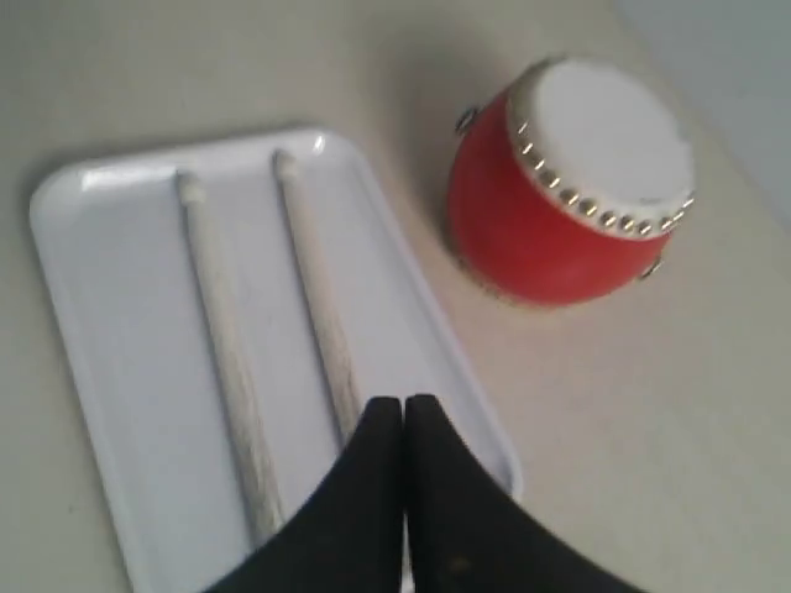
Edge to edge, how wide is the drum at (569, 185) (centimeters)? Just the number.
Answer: 13.2
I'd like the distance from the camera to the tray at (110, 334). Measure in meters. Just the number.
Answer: 0.305
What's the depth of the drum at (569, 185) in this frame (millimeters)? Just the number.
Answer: 305
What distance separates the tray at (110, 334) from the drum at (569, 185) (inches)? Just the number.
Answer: 9.4
